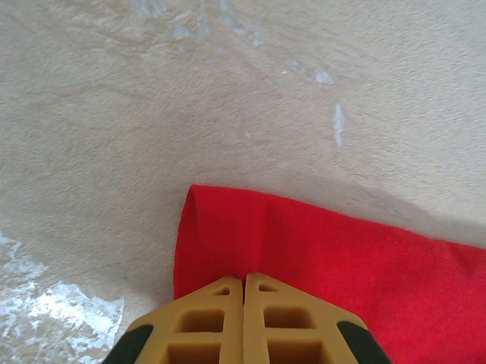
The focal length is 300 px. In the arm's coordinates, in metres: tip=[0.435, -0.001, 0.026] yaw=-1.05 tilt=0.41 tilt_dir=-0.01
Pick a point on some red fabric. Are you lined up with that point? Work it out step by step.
Red fabric: at (415, 287)
Where the gripper would land: (238, 278)
Offset right in the image ≈ 0.068 m
Offset up in the image ≈ -0.009 m
Image right, in the arm's axes = (cos(yaw), sin(yaw)) = (cos(-1.05), sin(-1.05)) = (0.498, -0.867)
Image up, in the arm's axes = (-sin(yaw), cos(yaw)) = (0.867, 0.498)
Move = offset right × image right + offset up × image up = 0.068 × (0.498, -0.867) + (-0.009) × (0.867, 0.498) = (0.026, -0.063) m
Goal = tip + move = (0.435, -0.001) + (0.026, -0.063) = (0.461, -0.064) m
Distance to move = √(0.026² + (-0.063)²) = 0.068 m
Lined up (within 0.02 m)? 0.068 ≥ 0.02, so no
